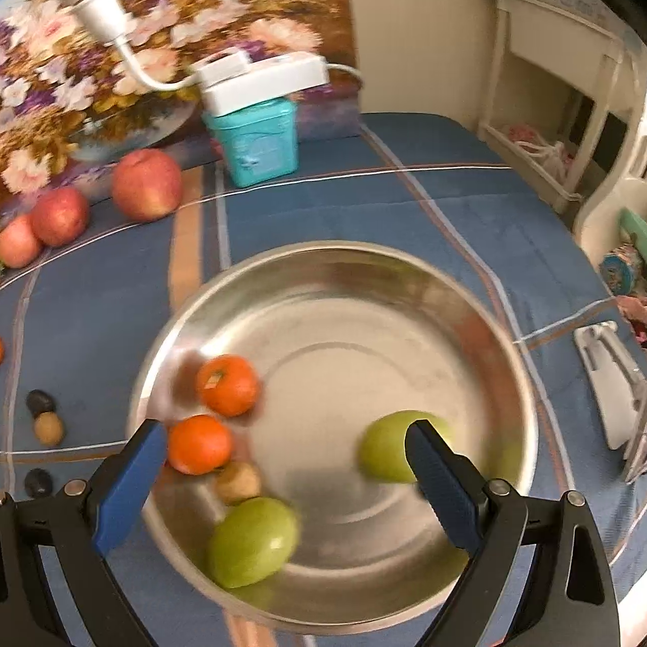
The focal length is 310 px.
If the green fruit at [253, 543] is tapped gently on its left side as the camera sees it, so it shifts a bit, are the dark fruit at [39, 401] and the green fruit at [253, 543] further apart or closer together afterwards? further apart
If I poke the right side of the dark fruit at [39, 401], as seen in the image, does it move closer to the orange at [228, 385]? no
